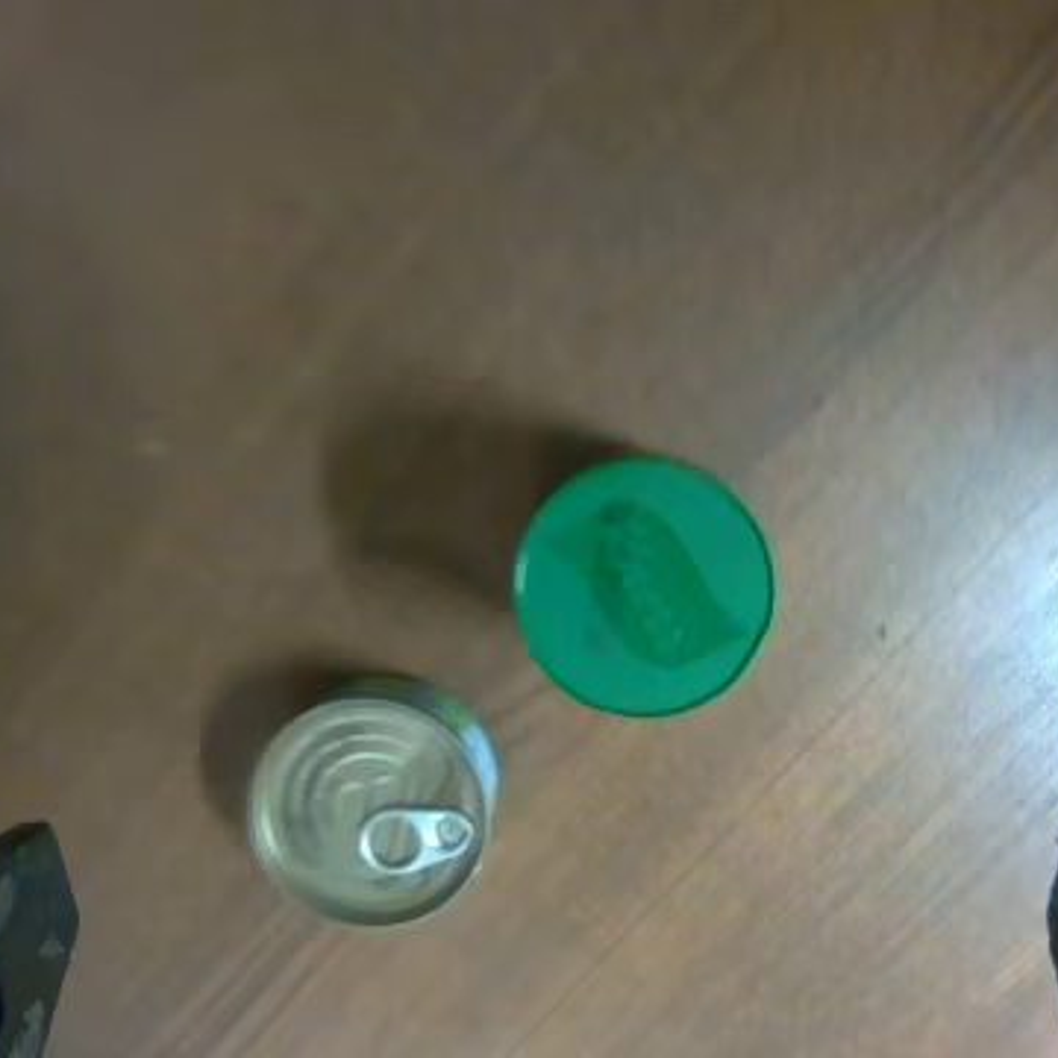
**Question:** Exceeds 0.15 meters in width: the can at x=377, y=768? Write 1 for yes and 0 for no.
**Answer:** 0

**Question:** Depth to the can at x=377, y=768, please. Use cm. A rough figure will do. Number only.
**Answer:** 30

